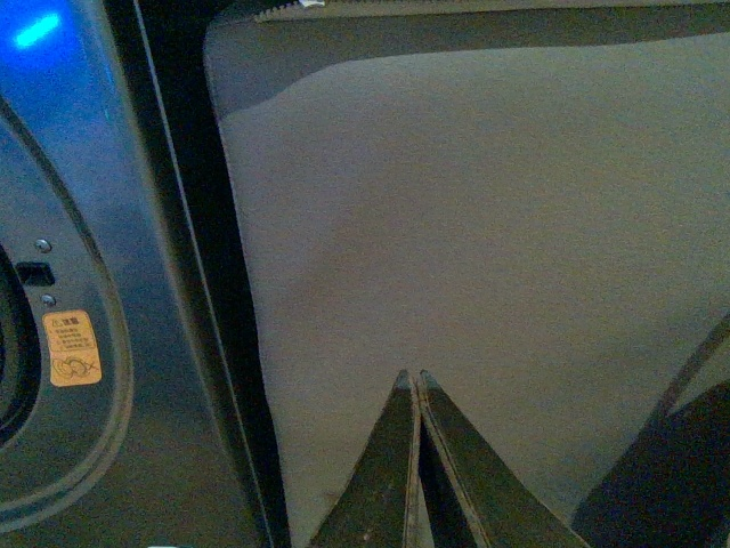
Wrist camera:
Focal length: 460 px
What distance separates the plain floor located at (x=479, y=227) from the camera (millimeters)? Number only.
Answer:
247
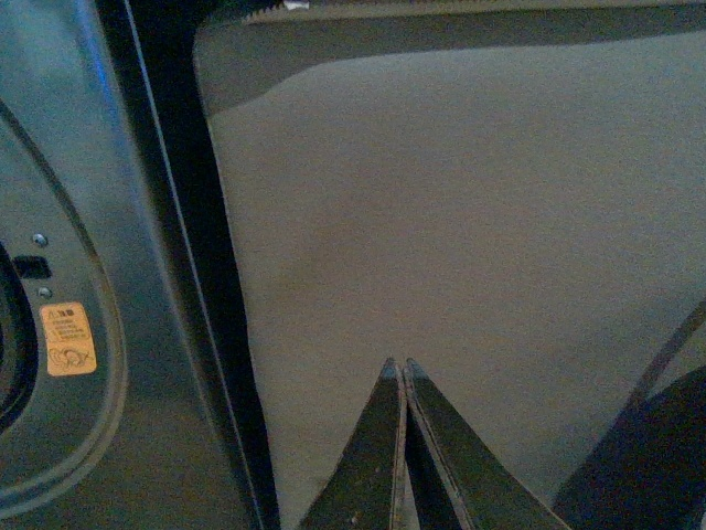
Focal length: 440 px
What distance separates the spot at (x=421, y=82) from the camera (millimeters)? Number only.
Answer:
215
